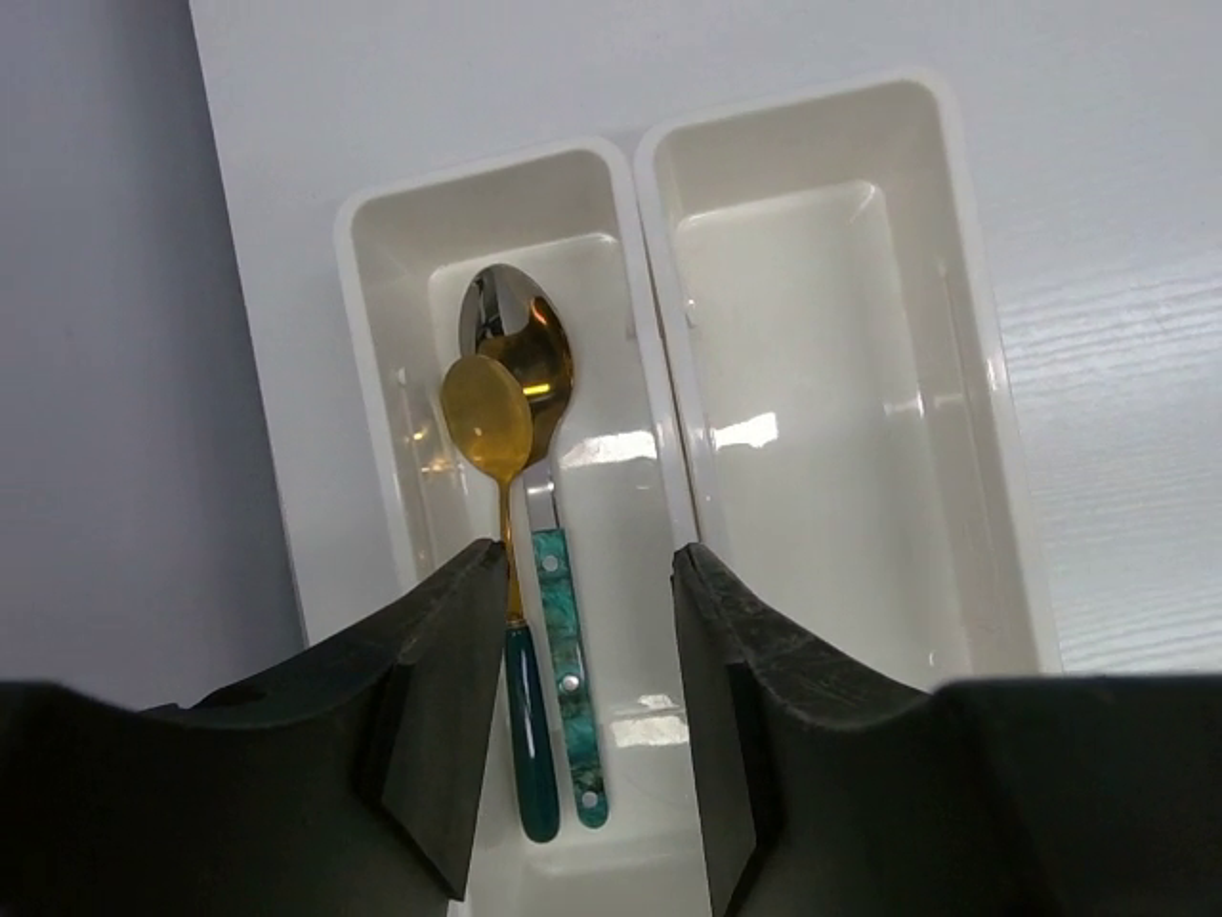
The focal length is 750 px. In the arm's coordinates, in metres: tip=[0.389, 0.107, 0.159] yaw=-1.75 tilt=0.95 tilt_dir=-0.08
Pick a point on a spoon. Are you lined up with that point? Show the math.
Spoon: at (485, 409)
Going straight down, the gripper lands at: (653, 530)
Gap right in the picture ~ -0.059 m
Gap up in the picture ~ 0.045 m
Picture right, in the arm's axes = (cos(yaw), sin(yaw)) = (cos(-1.75), sin(-1.75)) = (-0.178, -0.984)
Picture up, in the arm's axes = (-sin(yaw), cos(yaw)) = (0.984, -0.178)
Move = gap right * picture right + gap up * picture up = -0.059 * (-0.178, -0.984) + 0.045 * (0.984, -0.178) = (0.055, 0.050) m
Target = tip + move = (0.389, 0.107) + (0.055, 0.050) = (0.444, 0.157) m
Distance to move = sqrt(0.055**2 + 0.050**2) = 0.074 m
Lined up (within 0.02 m)? 0.074 >= 0.02, so no
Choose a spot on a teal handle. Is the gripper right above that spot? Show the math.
Teal handle: at (554, 568)
Going straight down, the gripper lands at: (653, 530)
Gap right in the picture ~ -0.035 m
Gap up in the picture ~ -0.013 m
Picture right, in the arm's axes = (cos(yaw), sin(yaw)) = (cos(-1.75), sin(-1.75)) = (-0.178, -0.984)
Picture up, in the arm's axes = (-sin(yaw), cos(yaw)) = (0.984, -0.178)
Move = gap right * picture right + gap up * picture up = -0.035 * (-0.178, -0.984) + (-0.013) * (0.984, -0.178) = (-0.007, 0.037) m
Target = tip + move = (0.389, 0.107) + (-0.007, 0.037) = (0.382, 0.144) m
Distance to move = sqrt((-0.007)**2 + 0.037**2) = 0.038 m
Lined up (within 0.02 m)? 0.038 >= 0.02, so no
